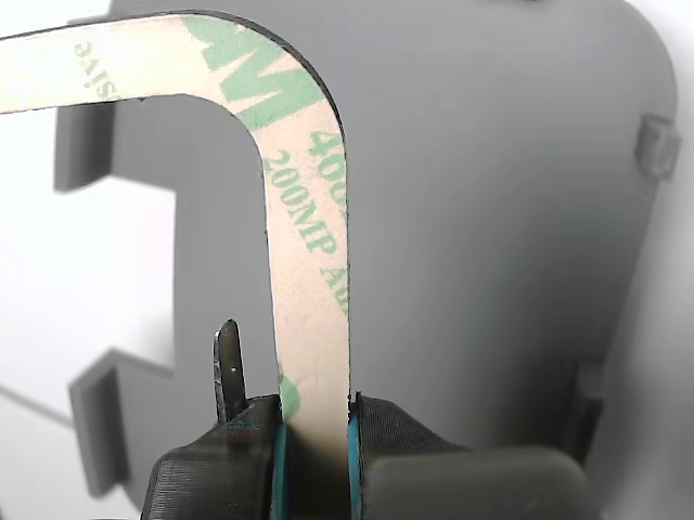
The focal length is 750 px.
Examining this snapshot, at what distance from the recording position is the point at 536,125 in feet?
0.638

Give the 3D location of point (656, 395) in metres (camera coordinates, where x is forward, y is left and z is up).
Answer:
(0.258, -0.112, -0.045)

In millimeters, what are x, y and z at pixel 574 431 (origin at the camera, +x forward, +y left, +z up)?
(212, -64, -46)

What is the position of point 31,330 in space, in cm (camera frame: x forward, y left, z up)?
(30.5, 14.7, -2.4)

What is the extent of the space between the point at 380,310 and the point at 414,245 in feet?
0.083

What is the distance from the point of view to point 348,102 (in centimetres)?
20.9

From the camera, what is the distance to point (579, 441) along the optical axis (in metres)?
0.210

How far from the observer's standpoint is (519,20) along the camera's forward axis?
182 mm

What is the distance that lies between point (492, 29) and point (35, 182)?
0.190 meters

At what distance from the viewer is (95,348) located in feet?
0.958

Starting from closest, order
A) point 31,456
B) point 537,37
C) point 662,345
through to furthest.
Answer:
point 537,37, point 662,345, point 31,456

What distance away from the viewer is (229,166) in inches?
9.13

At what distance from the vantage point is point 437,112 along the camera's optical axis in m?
0.202

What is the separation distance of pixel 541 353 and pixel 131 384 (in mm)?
164

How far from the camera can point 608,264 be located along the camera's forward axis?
0.204 meters

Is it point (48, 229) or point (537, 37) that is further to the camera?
point (48, 229)

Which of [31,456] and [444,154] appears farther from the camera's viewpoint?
[31,456]

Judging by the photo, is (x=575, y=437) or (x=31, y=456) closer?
(x=575, y=437)

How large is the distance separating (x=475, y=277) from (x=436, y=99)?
0.054m

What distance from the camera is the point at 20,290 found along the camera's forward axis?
0.298 meters

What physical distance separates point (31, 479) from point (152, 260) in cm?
18.4

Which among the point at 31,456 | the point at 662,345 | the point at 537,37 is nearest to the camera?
the point at 537,37

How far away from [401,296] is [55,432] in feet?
0.661
